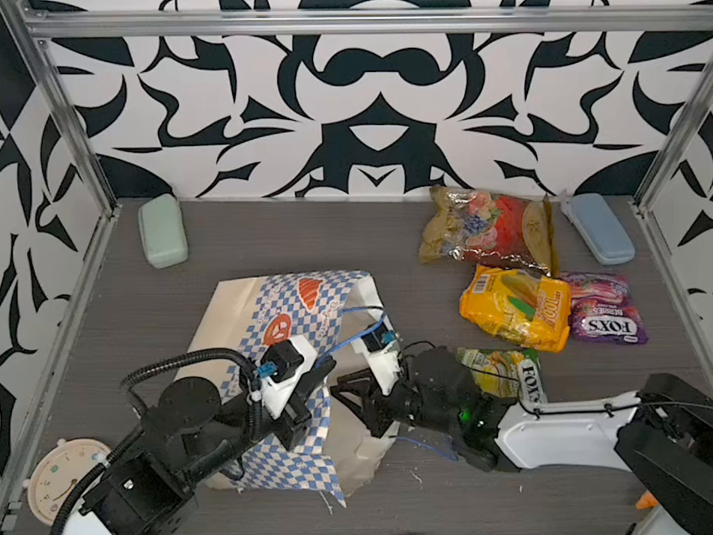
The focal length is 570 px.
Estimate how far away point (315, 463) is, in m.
0.67
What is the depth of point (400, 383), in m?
0.77
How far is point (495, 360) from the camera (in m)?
0.96
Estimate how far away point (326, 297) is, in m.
0.76
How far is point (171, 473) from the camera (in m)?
0.56
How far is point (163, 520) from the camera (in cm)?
52.9
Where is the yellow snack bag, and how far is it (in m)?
(533, 309), 0.989 m
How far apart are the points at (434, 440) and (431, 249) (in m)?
0.38
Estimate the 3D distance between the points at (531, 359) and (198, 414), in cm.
63.3
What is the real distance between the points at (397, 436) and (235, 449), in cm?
29.9
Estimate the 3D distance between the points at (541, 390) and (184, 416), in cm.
62.3
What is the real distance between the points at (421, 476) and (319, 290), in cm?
33.6
